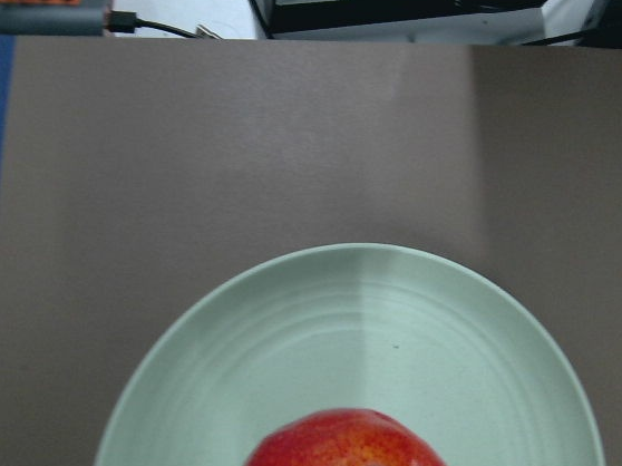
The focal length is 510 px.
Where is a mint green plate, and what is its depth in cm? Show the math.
Location: (395, 331)
Opposite edges: (128, 385), (580, 385)
Size in the image = 580 - 128 = 452 px
Real size ≈ 21.5 cm
Distance = focal length × real size / size in the image = 510 × 21.5 / 452 = 24.3 cm
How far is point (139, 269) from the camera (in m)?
0.269
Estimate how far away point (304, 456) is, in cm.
18.2
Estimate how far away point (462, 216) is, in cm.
28.3
